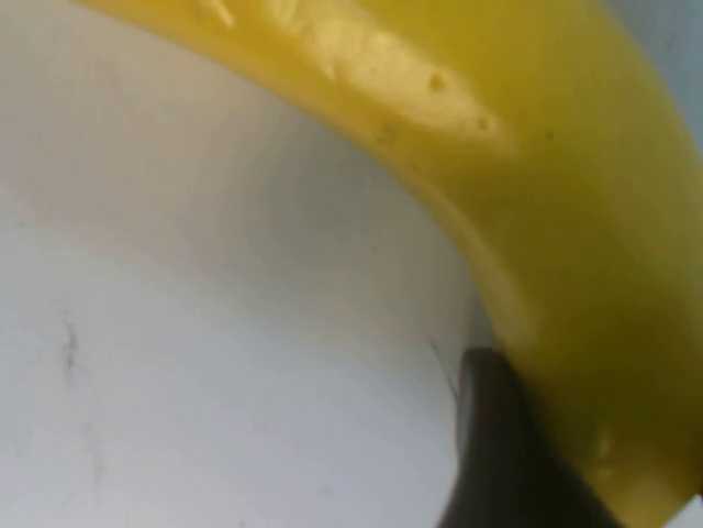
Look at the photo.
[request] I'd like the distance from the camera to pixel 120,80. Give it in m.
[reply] 0.112 metres.
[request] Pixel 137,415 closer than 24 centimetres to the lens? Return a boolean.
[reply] True
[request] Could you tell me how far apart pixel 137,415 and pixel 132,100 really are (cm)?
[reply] 5.7 centimetres.
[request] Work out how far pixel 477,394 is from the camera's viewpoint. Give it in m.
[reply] 0.101 metres.
